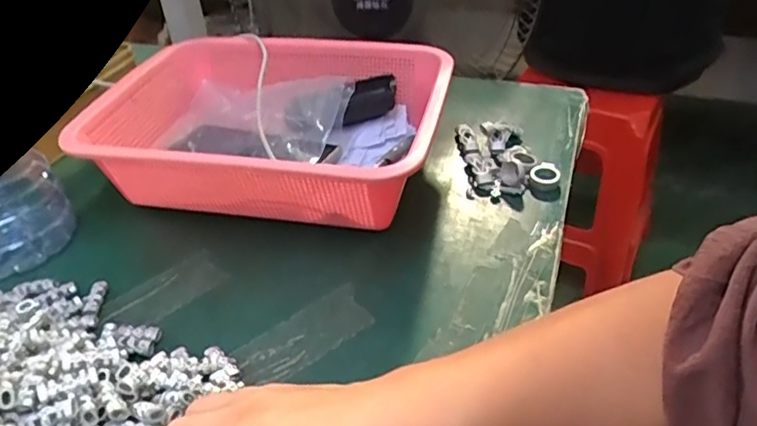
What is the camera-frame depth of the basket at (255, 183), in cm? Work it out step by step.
Opposite edges: (68, 122), (431, 146)
True size across the line of sight: about 32.9 cm
Apparent size = sqrt((431 - 68)^2 + (146 - 122)^2) = 364 px
Focal length: about 570 px
Depth = focal length * true size / apparent size = 570 * 32.9 / 364 = 51.5 cm
